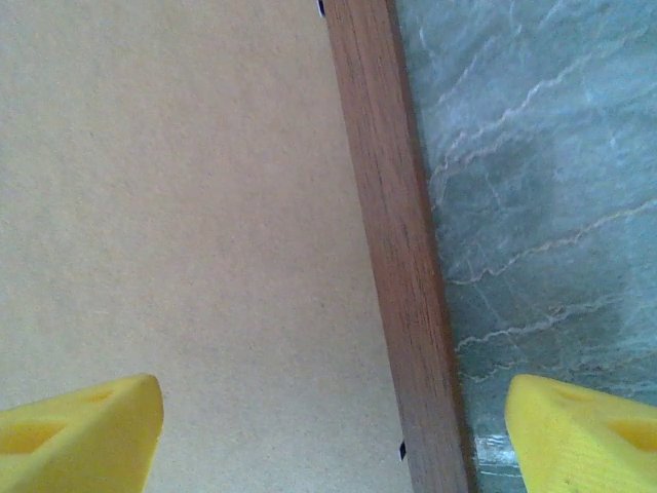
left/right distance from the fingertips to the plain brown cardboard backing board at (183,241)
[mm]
53 millimetres left.
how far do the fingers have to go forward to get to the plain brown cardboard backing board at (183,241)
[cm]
5.8 centimetres.
